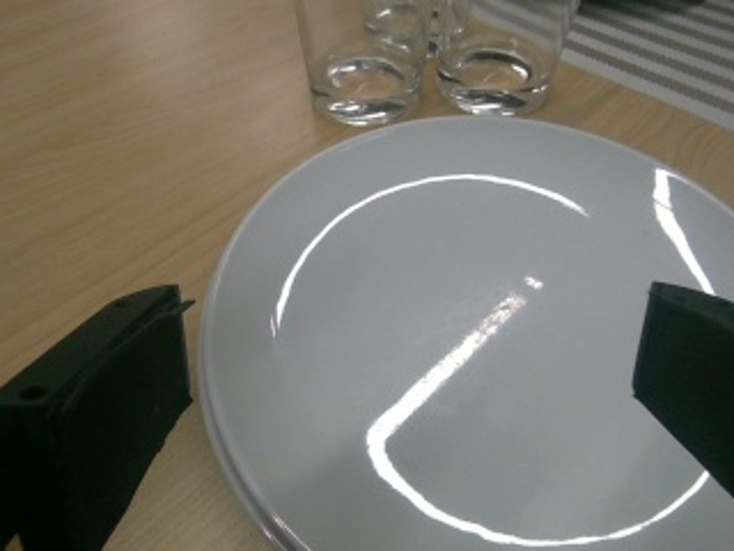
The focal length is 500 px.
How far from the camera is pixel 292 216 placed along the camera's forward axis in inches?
7.98

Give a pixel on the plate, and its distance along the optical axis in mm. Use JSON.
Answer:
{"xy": [512, 345], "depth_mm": 181}

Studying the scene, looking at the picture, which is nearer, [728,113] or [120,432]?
[120,432]

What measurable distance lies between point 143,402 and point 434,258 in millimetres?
146

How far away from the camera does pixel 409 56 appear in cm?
24.9

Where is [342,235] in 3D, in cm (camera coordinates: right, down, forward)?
(-1.0, -1.7, 20.8)

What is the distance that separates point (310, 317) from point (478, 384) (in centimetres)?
6.4

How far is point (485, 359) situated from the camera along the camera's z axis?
0.584 ft

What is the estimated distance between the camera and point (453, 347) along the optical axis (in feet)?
0.593

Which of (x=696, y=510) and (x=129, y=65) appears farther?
(x=129, y=65)

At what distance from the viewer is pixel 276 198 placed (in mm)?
202

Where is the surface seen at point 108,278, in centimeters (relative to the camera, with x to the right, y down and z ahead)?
(-10.9, 0.1, 20.8)

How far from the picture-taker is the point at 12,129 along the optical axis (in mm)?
273

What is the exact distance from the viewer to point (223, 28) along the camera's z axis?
1.121 feet

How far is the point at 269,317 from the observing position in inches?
7.10

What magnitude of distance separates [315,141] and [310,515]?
0.188 m

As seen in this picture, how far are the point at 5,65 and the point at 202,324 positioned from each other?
0.916 feet

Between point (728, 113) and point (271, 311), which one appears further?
point (728, 113)
